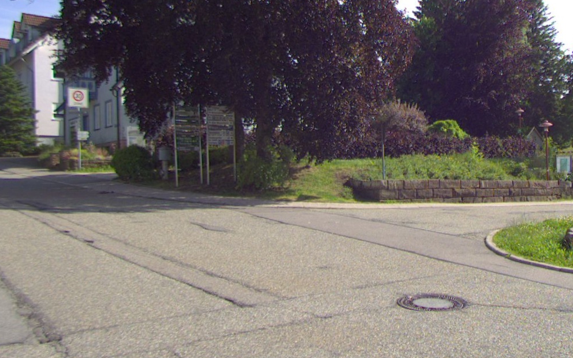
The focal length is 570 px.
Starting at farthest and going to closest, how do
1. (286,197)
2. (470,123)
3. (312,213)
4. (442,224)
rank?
(470,123) > (286,197) > (312,213) > (442,224)

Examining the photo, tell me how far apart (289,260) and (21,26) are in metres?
47.8

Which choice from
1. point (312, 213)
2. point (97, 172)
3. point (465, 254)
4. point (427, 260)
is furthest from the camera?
point (97, 172)

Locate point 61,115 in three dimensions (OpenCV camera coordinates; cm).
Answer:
(-1494, -413, 4189)

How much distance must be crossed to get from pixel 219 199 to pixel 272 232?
6.94m

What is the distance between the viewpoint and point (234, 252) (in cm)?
928

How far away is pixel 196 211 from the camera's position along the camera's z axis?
15076mm

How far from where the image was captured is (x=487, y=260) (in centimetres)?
874

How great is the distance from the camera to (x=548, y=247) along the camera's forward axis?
921 cm

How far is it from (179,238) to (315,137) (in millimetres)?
9037

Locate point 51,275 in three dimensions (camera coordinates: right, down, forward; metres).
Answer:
(-2.86, 1.14, 7.72)

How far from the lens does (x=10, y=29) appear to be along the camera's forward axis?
5167 cm

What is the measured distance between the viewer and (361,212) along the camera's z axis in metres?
15.7

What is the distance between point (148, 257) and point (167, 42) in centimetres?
1047

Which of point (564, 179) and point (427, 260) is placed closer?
point (427, 260)

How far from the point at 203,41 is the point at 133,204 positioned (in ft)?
16.6

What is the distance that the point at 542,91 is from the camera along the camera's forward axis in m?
70.2

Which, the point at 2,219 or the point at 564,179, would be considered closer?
the point at 2,219

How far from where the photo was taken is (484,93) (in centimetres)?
6060

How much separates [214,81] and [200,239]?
310 inches

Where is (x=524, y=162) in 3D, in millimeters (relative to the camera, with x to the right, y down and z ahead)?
(11678, -757, 26752)

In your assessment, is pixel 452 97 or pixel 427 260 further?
pixel 452 97

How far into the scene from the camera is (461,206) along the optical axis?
18.4 m
